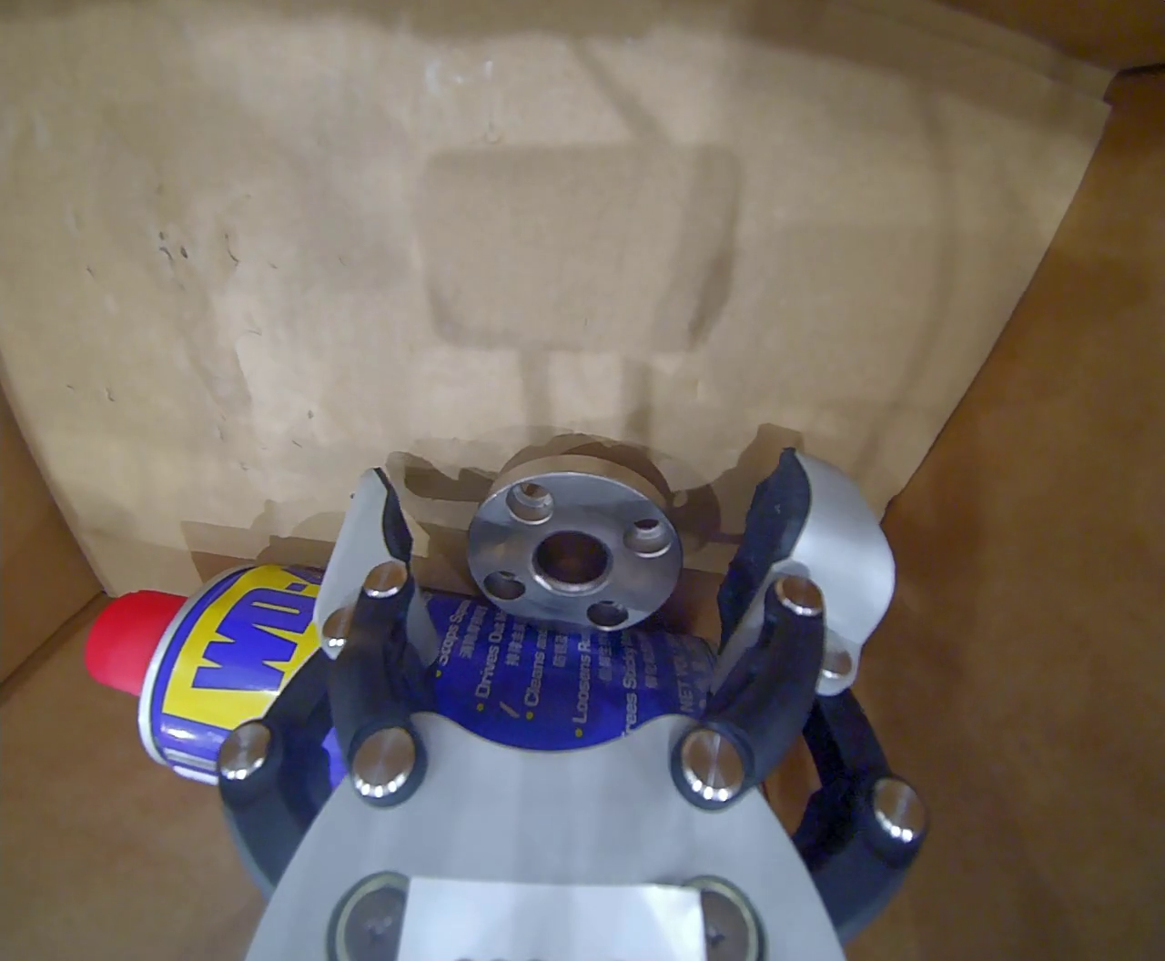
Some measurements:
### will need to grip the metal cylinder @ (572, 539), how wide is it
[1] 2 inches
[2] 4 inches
[1]

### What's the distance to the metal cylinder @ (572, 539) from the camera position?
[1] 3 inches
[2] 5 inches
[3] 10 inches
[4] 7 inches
[2]

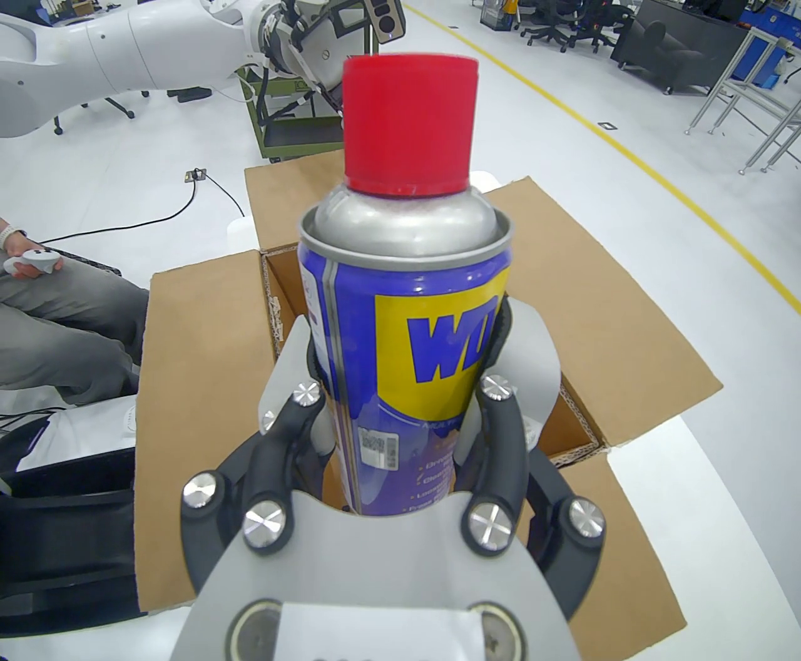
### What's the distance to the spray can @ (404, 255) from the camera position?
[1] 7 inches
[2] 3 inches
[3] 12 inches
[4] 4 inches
[2]

